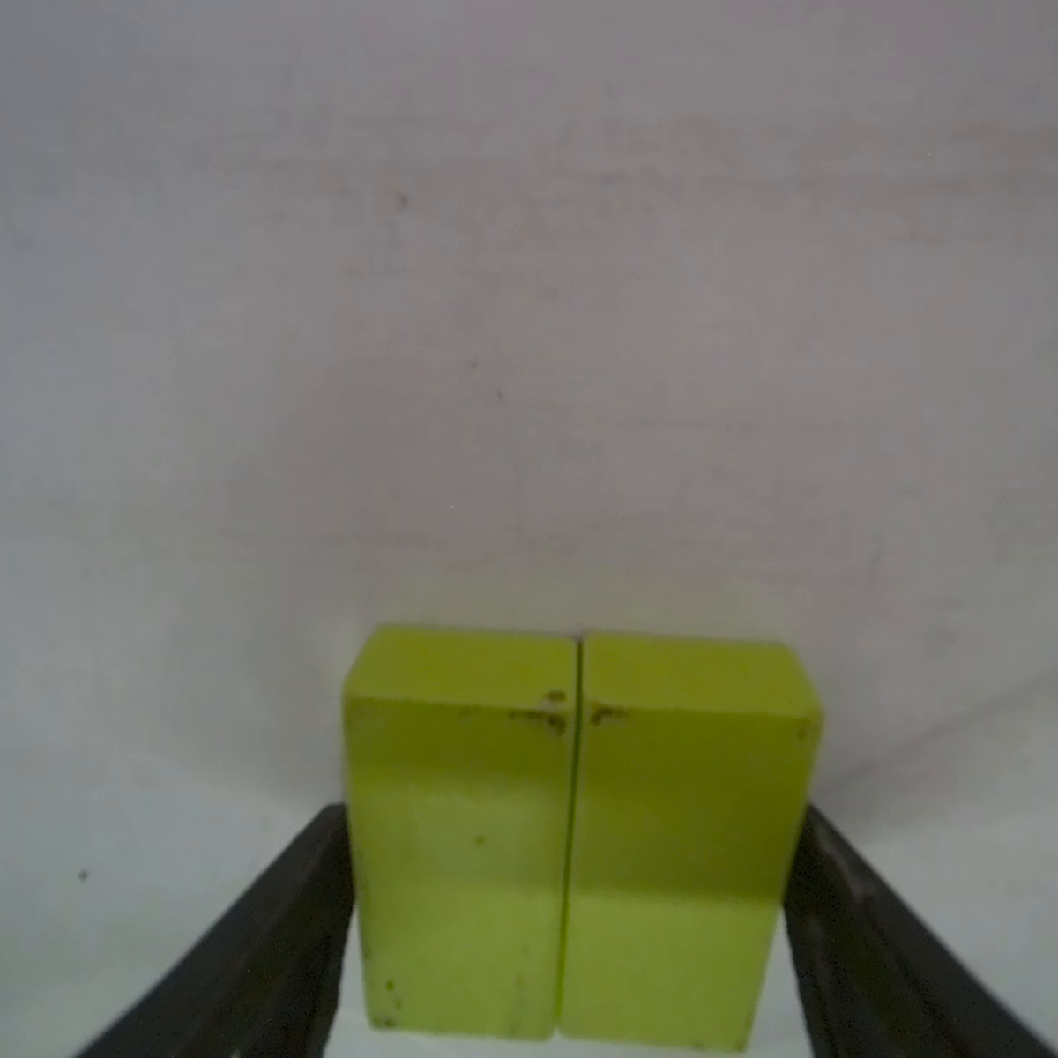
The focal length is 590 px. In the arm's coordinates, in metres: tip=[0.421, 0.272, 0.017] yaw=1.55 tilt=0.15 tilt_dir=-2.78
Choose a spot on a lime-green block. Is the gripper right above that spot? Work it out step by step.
Lime-green block: pixel (699, 721)
Going straight down, the gripper lands at: (559, 841)
Error right in the picture ≈ 0.017 m
Error up in the picture ≈ 0.031 m
Picture right, in the arm's axes = (cos(yaw), sin(yaw)) = (cos(1.55), sin(1.55)) = (0.021, 1.000)
Picture up, in the arm's axes = (-sin(yaw), cos(yaw)) = (-1.000, 0.021)
Move = error right * picture right + error up * picture up = 0.017 * (0.021, 1.000) + 0.031 * (-1.000, 0.021) = (-0.031, 0.018) m
Target = tip + move = (0.421, 0.272) + (-0.031, 0.018) = (0.390, 0.290) m
Length of the move = sqrt((-0.031)^2 + 0.018^2) = 0.036 m
Lined up (within 0.02 m)? 0.036 >= 0.02, so no
